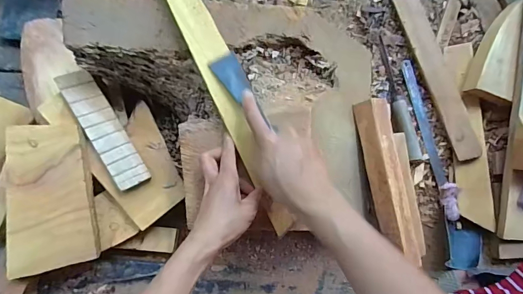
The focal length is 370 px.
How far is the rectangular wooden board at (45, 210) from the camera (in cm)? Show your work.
Endpoints: (45, 124), (50, 271)
True span ≈ 21.7 cm
Span in pixels = √((50 − 45)² + (271 − 124)²) = 147 px
Distance from the camera = focal length × true span / span in pixels = 370 × 21.7 / 147 = 54.6 cm
